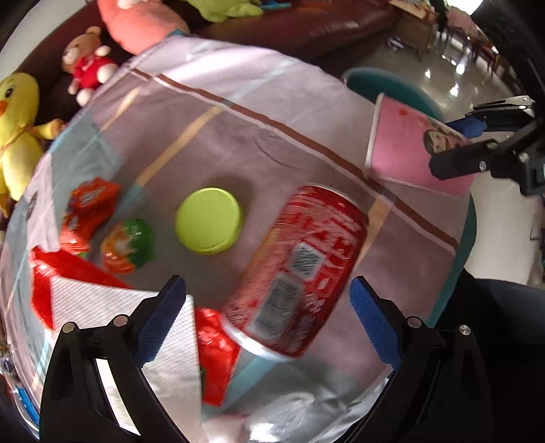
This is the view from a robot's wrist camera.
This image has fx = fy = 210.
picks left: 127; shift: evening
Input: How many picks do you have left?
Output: I have 127 picks left.
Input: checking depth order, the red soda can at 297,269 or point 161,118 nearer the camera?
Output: the red soda can at 297,269
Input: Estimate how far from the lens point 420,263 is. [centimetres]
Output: 13.6 centimetres
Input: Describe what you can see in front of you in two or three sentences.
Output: A red can lies on its side on a table covered with a striped, muted-coloured cloth, near a round yellow-green lid, small shiny wrapped items and some white and red material. Stuffed toys sit along the far edge, including a yellow one at the left. Dark gripper fingers reach in from the bottom, and another dark mechanical hand is by a pink object on the right.
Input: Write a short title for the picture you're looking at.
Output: A red can on a striped cloth between dark gripper fingers.
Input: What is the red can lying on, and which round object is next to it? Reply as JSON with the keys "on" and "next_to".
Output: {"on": "striped tablecloth", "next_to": "yellow-green lid"}
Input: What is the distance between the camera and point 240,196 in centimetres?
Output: 17.5 centimetres
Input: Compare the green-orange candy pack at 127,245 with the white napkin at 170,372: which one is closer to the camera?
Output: the white napkin
